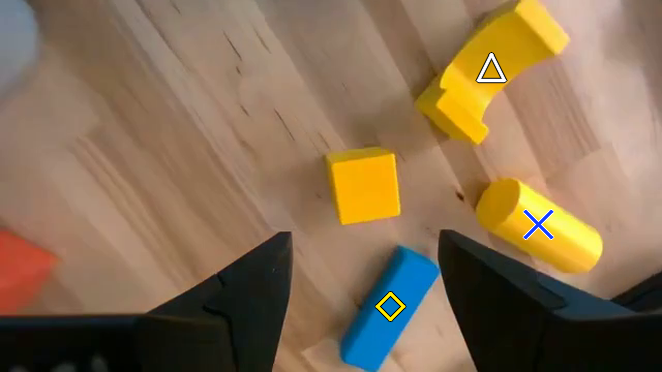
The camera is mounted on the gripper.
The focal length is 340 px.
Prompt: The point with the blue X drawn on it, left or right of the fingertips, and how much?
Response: right 0.092 m

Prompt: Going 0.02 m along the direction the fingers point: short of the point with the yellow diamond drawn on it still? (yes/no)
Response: yes

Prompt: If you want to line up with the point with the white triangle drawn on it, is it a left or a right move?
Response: right

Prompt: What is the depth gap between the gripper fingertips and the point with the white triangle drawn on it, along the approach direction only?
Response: 0.078 m

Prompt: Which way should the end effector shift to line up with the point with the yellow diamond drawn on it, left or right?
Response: right

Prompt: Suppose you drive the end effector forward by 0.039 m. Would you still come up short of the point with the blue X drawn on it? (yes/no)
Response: yes

